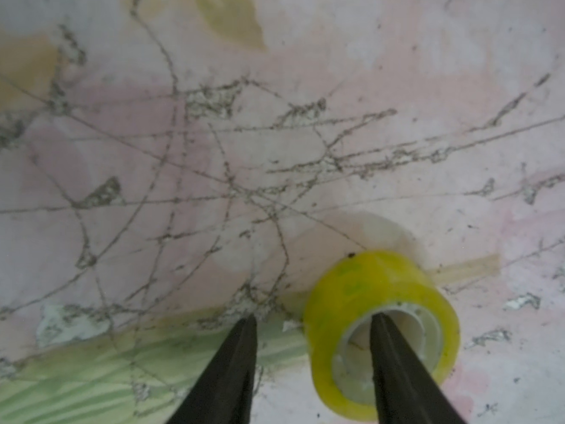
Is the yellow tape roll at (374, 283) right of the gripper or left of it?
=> right
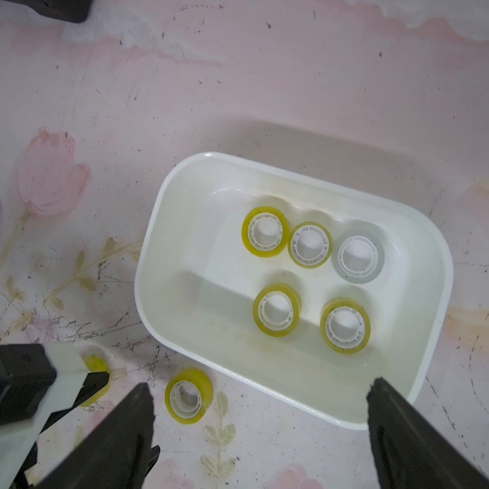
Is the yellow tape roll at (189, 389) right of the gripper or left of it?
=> left
